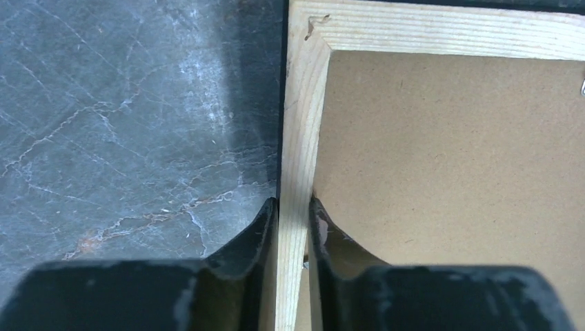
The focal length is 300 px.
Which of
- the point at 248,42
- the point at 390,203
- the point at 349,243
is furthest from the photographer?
the point at 390,203

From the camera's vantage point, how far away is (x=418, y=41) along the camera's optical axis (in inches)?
4.28

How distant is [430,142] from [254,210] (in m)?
0.10

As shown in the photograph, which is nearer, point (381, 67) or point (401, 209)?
point (381, 67)

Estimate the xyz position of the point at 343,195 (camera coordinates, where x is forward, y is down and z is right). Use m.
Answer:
(0.151, 0.015, 0.024)

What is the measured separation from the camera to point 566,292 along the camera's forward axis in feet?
0.74

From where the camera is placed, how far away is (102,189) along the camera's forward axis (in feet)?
0.47

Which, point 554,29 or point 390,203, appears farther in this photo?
point 390,203

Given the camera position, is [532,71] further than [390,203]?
No

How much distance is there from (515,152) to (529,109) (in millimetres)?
22

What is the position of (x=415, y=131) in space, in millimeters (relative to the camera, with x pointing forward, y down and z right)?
(133, -16, 53)

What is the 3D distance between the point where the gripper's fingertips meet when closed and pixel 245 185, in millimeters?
26

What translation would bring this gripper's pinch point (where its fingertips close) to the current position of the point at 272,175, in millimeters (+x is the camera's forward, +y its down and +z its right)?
(0, -14, -11)

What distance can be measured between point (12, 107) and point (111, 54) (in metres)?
0.05

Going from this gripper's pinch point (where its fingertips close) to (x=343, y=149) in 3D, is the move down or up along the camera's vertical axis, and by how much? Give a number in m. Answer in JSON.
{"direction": "up", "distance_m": 0.026}

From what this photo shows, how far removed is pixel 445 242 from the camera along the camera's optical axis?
0.588 feet

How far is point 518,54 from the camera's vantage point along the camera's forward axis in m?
0.12

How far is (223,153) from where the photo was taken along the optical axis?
0.453ft

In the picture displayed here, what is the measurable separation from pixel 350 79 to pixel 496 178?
0.10m

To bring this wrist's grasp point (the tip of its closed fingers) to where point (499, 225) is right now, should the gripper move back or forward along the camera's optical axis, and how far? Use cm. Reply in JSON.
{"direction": "forward", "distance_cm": 2.5}

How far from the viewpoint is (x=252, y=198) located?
0.513 feet

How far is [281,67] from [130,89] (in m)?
0.06

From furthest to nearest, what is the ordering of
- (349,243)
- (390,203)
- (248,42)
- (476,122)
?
(390,203), (476,122), (248,42), (349,243)

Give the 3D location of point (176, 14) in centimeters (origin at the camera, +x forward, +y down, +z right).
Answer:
(10.2, -5.3, -4.2)

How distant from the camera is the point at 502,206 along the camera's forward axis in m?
0.17

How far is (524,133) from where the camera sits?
0.453 feet

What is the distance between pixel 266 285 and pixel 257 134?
7.5 cm
